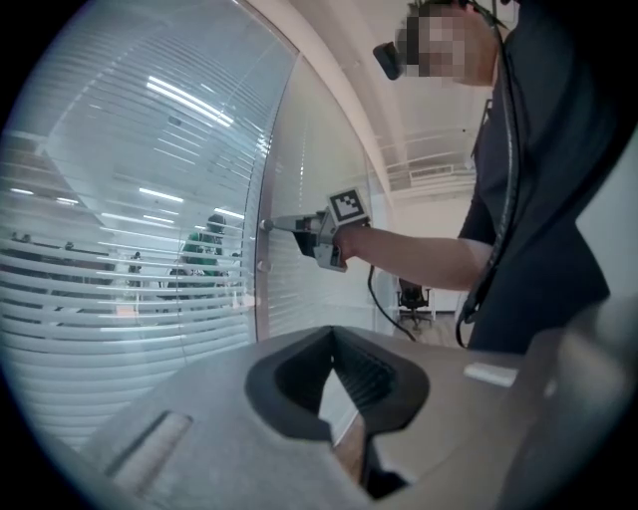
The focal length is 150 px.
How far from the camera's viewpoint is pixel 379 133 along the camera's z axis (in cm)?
212.8

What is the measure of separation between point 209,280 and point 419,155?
11.768 ft

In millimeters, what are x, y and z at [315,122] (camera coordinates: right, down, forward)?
(-33, -640, 600)

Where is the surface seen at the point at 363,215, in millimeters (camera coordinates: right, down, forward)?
(73, -66, 259)

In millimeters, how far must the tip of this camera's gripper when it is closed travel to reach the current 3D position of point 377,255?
195

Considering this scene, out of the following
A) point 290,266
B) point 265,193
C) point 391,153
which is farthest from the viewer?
point 391,153

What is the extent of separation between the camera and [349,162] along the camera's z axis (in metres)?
0.929

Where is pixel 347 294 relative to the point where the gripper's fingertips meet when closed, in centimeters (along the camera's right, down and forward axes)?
(11.9, 15.9, 63.1)

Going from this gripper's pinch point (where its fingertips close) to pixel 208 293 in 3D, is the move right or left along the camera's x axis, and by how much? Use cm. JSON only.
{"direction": "left", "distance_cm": 22.5}

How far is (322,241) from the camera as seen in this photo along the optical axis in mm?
278

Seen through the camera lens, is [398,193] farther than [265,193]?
Yes

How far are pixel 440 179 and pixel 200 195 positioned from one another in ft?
11.226

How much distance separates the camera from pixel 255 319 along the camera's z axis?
12.47 inches

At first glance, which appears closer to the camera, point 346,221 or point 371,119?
point 346,221

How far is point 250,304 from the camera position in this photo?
31.4 centimetres

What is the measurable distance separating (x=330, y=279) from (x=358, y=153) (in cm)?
114.1

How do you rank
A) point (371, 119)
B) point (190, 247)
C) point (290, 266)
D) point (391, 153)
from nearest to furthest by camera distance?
point (190, 247)
point (290, 266)
point (371, 119)
point (391, 153)

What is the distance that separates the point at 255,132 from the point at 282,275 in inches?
16.19

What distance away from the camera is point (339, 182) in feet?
2.493

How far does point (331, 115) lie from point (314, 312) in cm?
112.7

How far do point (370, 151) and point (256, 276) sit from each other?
1953mm

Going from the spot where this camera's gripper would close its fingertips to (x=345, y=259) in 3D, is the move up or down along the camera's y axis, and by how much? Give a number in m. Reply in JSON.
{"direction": "up", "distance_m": 0.039}

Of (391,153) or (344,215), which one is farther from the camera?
(391,153)

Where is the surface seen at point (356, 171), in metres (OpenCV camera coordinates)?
(0.254, -0.604, 1.032)

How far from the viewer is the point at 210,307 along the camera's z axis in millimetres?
243

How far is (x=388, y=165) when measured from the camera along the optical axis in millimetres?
2776

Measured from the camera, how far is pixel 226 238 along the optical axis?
0.283 metres
